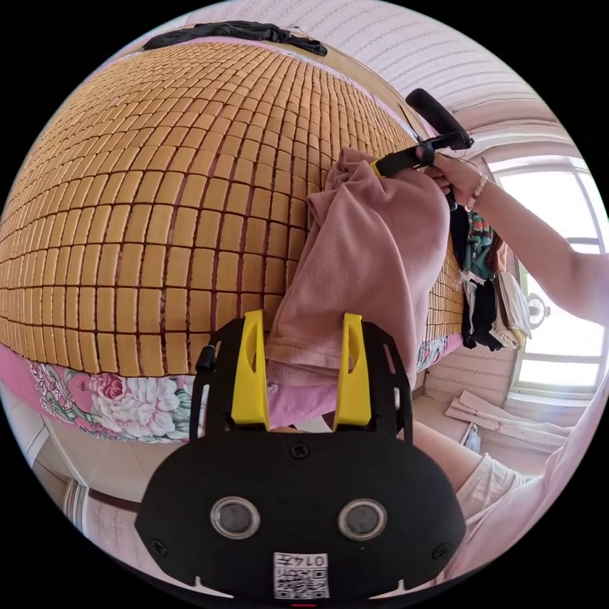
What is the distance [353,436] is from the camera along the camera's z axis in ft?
0.164

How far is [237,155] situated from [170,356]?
24.0cm

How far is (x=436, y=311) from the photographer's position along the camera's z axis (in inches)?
17.65

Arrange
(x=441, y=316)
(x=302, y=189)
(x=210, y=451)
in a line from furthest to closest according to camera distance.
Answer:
(x=441, y=316) > (x=302, y=189) > (x=210, y=451)

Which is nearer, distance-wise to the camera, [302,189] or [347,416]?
[347,416]

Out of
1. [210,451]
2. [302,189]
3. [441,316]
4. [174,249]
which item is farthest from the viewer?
[441,316]

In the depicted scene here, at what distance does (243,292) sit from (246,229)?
69 mm

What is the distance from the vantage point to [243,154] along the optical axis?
0.541ft

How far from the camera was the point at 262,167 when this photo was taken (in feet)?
0.590

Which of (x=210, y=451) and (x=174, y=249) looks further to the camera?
(x=174, y=249)

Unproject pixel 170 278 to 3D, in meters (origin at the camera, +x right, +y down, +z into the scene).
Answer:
(-0.129, -0.030, 0.140)

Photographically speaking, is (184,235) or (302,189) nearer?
(184,235)

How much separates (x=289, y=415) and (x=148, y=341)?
0.198m

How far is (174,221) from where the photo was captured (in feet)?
0.447

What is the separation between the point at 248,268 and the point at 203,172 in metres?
0.127

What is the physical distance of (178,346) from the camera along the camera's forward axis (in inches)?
5.71

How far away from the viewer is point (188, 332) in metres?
0.150

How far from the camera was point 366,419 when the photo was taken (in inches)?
2.38

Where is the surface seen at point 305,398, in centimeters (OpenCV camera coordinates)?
(-0.1, 12.2, 23.2)

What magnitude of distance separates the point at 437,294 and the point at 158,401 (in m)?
0.643

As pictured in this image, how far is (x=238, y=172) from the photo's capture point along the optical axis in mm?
165

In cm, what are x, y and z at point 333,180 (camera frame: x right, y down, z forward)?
(3.7, -17.6, 20.5)
